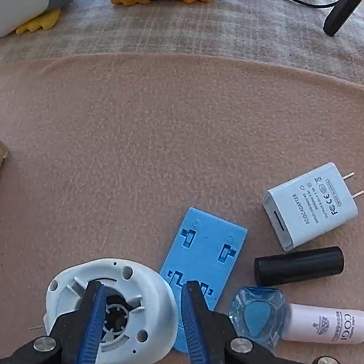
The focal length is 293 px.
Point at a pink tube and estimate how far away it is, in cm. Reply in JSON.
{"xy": [330, 325], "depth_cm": 11.9}
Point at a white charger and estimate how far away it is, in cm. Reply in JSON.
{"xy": [311, 207], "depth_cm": 13.6}
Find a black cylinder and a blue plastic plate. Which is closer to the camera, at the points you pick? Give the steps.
Black cylinder: at (299, 265), depth ≈ 13.7 cm
Blue plastic plate: at (207, 250), depth ≈ 15.7 cm
Comparison: 13.7 < 15.7
Closer to the camera: black cylinder
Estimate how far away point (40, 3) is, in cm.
24.2
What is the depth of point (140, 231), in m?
0.176
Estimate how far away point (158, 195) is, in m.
0.180
